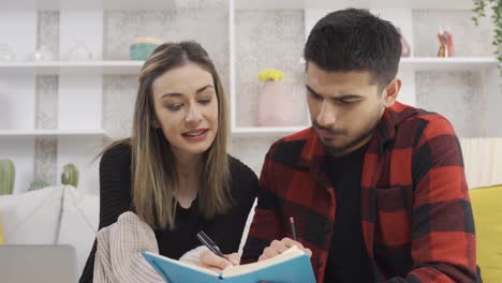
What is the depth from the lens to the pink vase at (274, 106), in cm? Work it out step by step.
Opposite edges: (274, 80), (274, 126)
Real span parallel to the image plane ≈ 22.1 cm
Apparent span = 126 - 80 = 46 px
Focal length ≈ 580 px
Distance from the camera = focal length * real span / apparent span = 580 * 22.1 / 46 = 278.7 cm
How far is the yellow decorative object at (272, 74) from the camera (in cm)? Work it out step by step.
Opposite edges: (257, 76), (284, 74)
Real span parallel to the image plane ≈ 12.8 cm
Apparent span = sqrt((284 - 257)^2 + (76 - 74)^2) = 27 px
Distance from the camera = focal length * real span / apparent span = 580 * 12.8 / 27 = 275.0 cm
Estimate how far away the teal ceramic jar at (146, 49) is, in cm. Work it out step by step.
Opposite edges: (152, 37), (131, 59)
Real span parallel to the image plane ≈ 14.7 cm
Apparent span = sqrt((152 - 131)^2 + (59 - 37)^2) = 30 px
Distance from the camera = focal length * real span / apparent span = 580 * 14.7 / 30 = 284.2 cm
